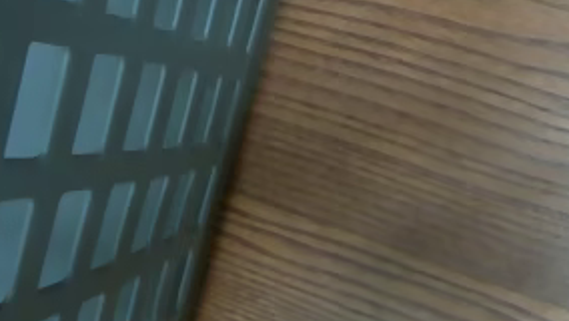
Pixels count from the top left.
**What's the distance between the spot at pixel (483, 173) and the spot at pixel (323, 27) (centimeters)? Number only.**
10.0

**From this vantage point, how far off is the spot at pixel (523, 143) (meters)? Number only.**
0.274

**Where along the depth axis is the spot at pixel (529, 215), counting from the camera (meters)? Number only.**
0.273

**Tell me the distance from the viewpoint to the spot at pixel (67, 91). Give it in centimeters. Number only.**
16.3

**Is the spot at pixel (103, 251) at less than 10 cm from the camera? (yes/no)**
No

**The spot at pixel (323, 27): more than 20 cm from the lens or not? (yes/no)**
Yes

